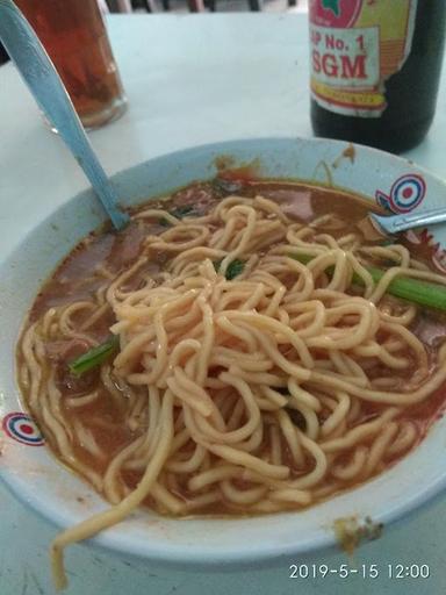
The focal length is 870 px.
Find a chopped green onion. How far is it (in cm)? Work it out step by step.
Pixel: (94, 357)
Edges: (71, 372), (119, 341)
Span in the image = √((119 - 71)² + (372 - 341)²) = 57 px
Physical span ≈ 2.2 cm
Distance from the camera = focal length × physical span / span in the image = 870 × 2.2 / 57 = 33.6 cm
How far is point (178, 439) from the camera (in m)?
0.31
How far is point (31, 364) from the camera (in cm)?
33.6
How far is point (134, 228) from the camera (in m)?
0.40
